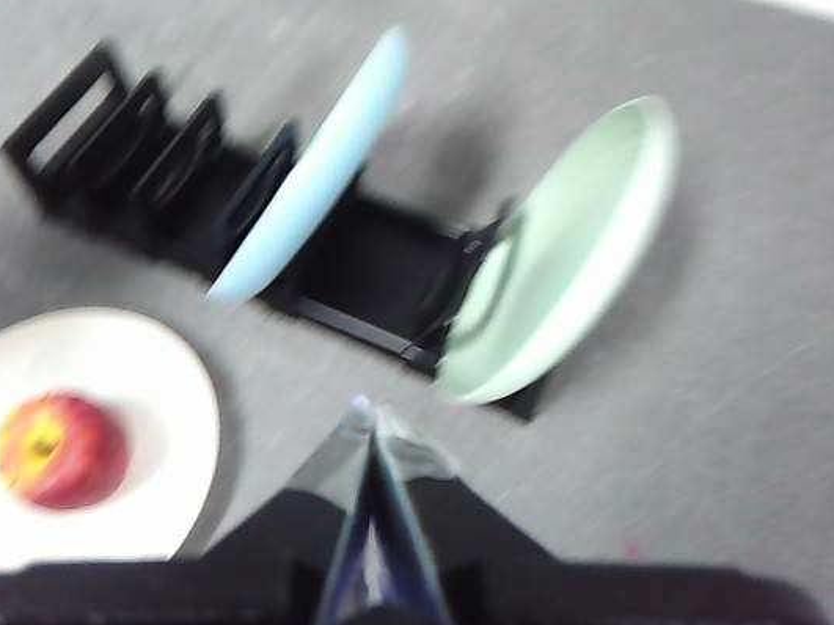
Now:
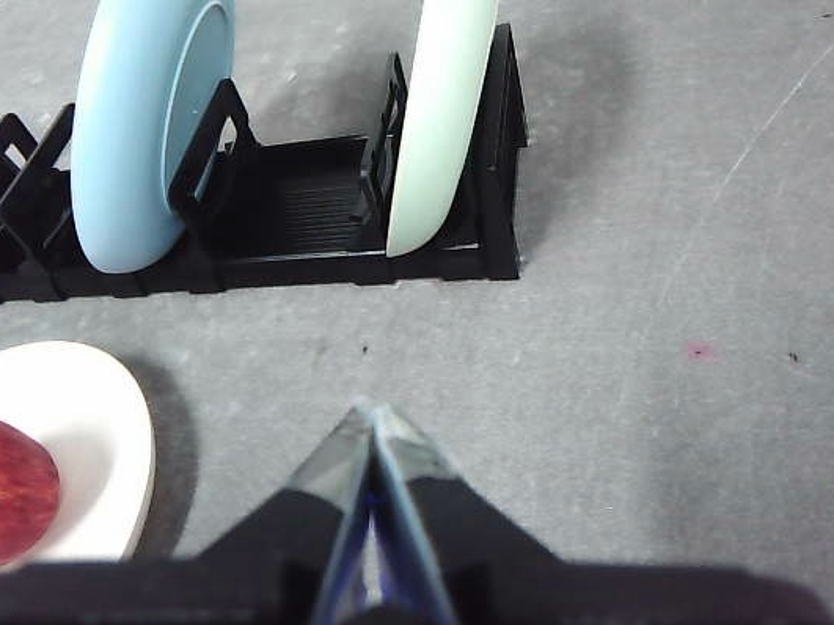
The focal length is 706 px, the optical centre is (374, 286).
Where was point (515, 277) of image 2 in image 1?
[527, 421]
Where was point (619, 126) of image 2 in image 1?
[657, 315]
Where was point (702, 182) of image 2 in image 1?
[697, 404]
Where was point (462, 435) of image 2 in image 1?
hidden
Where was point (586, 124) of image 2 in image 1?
[633, 299]
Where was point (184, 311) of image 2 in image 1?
[257, 325]
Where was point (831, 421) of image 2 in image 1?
out of view
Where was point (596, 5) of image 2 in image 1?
[688, 172]
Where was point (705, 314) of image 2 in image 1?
[651, 523]
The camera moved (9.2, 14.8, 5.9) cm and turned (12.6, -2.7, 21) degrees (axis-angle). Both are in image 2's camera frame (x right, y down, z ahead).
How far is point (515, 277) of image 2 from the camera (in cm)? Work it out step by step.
In image 1: (527, 421)
Lens distortion: small
Corrected for the turn = (527, 421) rotated by (-12.6, 2.7, -21) degrees = (643, 514)
Parallax in y = 514 - 277 = 237 px
Pixels from centre = 514 - 286 = 228 px
Depth = (focal length · move down - pixels from centre · move ahead) / parallax = (706 · 14.8 - 228 · 5.9) / 237 = (10448.8 - 1345.2) / 237 = 9103.6 / 237 = 38.4 cm
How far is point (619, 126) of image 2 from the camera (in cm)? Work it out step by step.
In image 1: (657, 315)
Lens distortion: small
Corrected for the turn = (657, 315) rotated by (-12.6, 2.7, -21) degrees = (721, 358)
Parallax in y = 358 - 126 = 232 px
Pixels from centre = 358 - 286 = 72 px
Depth = (focal length · move down - pixels from centre · move ahead) / parallax = (706 · 14.8 - 72 · 5.9) / 232 = (10448.8 - 424.8) / 232 = 10024 / 232 = 43.2 cm
